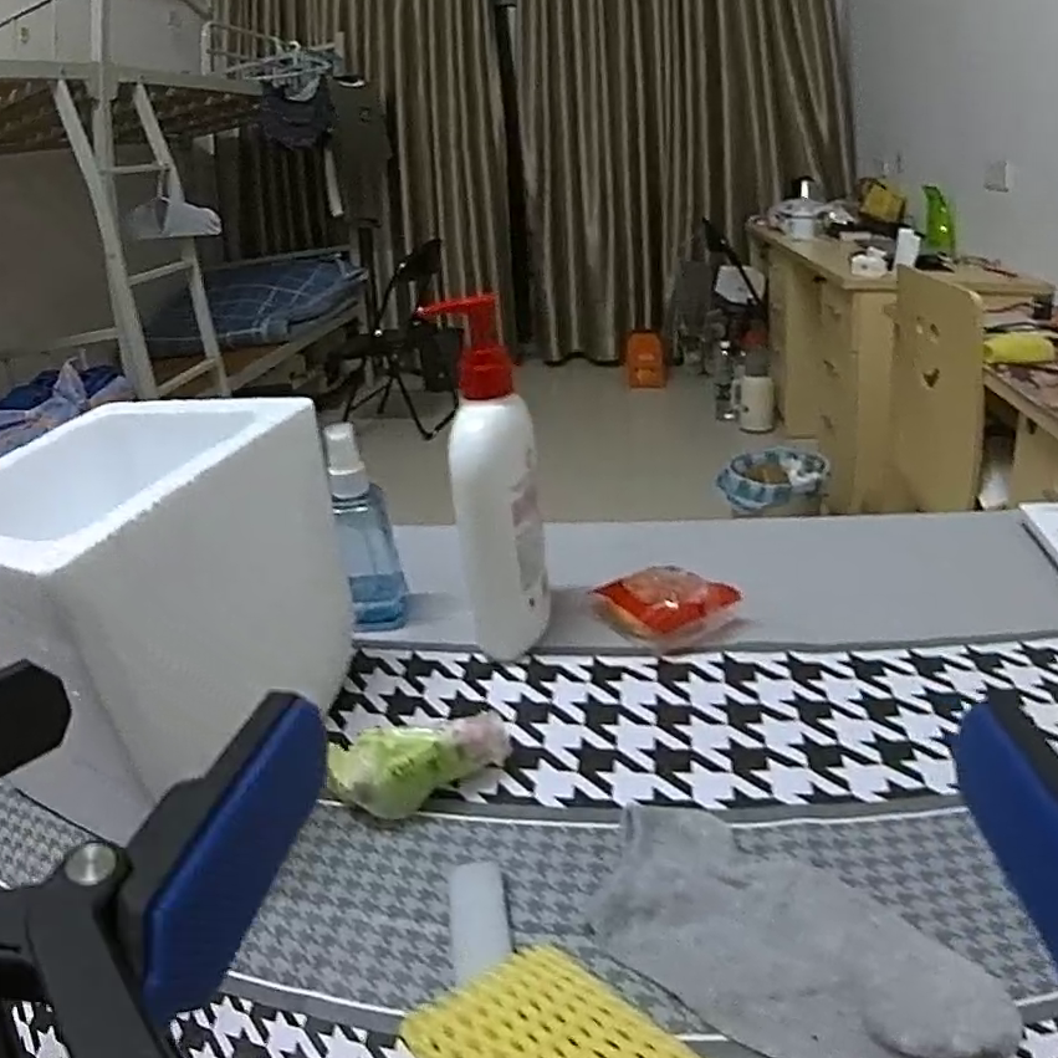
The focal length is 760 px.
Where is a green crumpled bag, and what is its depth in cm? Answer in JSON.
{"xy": [399, 760], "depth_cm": 29.9}
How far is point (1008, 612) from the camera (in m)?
0.438
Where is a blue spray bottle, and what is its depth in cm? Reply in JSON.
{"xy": [364, 537], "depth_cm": 43.4}
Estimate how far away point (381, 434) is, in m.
3.053
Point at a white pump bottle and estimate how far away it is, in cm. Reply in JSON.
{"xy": [500, 506], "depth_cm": 38.6}
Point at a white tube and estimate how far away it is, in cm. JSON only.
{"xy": [479, 908], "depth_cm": 25.5}
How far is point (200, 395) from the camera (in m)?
2.052
